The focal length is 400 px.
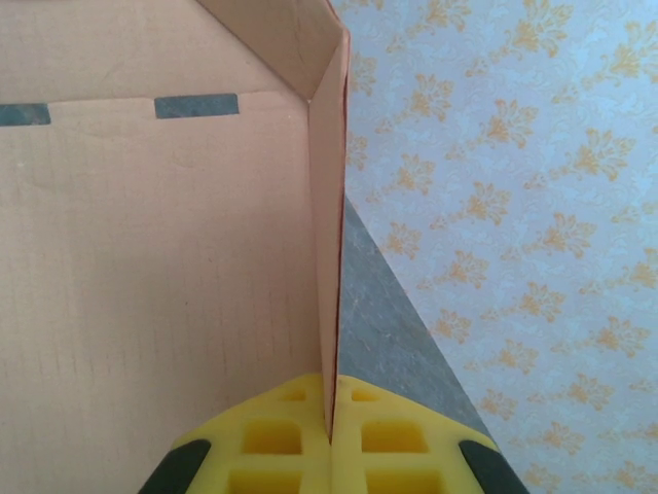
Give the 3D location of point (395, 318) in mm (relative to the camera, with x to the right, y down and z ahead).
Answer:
(83, 100, 539)

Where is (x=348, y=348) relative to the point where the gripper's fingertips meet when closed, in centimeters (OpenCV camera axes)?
(1.6, 8.2, 35.5)

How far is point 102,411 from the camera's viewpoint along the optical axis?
4.21 inches

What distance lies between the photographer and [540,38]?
0.397 m

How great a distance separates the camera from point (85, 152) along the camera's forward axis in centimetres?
10.4

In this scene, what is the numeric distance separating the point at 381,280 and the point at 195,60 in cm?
46.7

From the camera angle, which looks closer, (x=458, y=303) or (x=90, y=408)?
(x=90, y=408)

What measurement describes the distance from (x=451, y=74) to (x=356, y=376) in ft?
1.152

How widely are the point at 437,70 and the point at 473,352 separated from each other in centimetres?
38.3

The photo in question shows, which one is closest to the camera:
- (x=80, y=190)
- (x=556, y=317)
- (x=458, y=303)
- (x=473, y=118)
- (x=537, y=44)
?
(x=80, y=190)

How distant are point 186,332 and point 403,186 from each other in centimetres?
44.7

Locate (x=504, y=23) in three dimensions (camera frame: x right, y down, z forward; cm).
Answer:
(17.4, -22.4, 40.6)

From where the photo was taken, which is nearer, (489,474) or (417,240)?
(489,474)

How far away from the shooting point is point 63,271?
0.104m

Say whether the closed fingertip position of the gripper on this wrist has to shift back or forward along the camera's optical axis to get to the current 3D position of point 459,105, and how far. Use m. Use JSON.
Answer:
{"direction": "forward", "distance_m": 0.362}

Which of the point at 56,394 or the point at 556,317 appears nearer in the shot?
the point at 56,394

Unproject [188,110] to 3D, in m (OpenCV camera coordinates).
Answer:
(-0.039, -0.036, 0.107)

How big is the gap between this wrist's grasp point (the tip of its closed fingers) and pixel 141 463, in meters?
0.060

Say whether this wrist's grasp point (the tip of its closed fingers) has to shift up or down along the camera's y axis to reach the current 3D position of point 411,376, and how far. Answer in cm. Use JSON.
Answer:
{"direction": "down", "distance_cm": 13.6}

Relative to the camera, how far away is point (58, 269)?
10.4 cm

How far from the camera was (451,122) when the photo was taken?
467 millimetres

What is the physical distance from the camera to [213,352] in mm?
109

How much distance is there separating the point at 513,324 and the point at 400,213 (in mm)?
211

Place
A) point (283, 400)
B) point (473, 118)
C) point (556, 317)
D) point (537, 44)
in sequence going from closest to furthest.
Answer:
point (283, 400) < point (537, 44) < point (473, 118) < point (556, 317)

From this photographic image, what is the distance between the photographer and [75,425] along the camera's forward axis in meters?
0.106

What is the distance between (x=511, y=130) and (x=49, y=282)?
17.88 inches

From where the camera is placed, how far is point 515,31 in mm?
404
